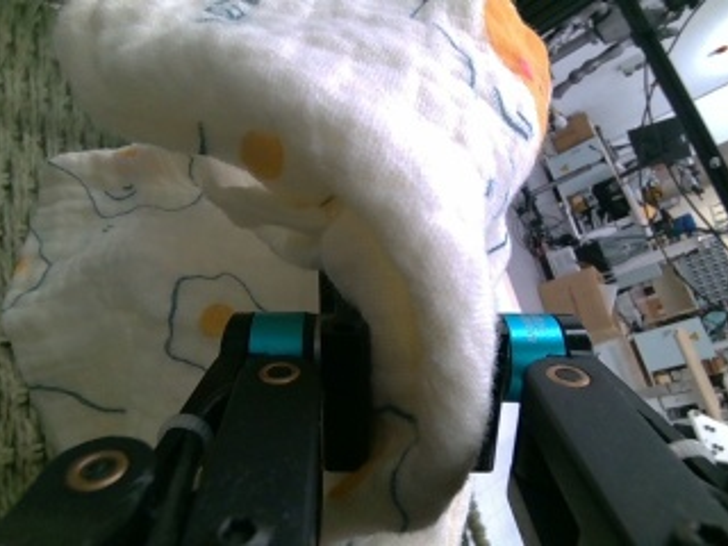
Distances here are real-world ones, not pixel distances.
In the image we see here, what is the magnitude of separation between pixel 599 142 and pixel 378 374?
458.1 cm

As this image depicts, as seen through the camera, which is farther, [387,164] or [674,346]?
[674,346]

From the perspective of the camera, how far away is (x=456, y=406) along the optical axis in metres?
0.077

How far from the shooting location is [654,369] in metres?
4.125

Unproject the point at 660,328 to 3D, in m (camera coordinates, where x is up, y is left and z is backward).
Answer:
(-0.467, -2.490, -4.223)

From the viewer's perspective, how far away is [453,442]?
78 millimetres

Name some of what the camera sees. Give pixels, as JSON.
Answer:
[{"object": "cloth", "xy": [319, 194]}]

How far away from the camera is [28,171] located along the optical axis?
0.229m

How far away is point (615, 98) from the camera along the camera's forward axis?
4.063 m

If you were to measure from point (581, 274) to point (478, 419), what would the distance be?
3.508 meters

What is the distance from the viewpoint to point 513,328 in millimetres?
84

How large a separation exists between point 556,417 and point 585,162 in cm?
457.5

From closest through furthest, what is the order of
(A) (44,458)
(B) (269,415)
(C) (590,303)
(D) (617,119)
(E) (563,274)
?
(B) (269,415) → (A) (44,458) → (C) (590,303) → (E) (563,274) → (D) (617,119)

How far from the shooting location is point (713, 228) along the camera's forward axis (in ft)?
13.452

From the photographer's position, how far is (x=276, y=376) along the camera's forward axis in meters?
0.075

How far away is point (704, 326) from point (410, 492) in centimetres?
508.2

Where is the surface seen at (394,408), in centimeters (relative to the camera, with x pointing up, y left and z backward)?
(-2.3, -0.5, -8.3)

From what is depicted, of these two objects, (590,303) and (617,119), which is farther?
(617,119)
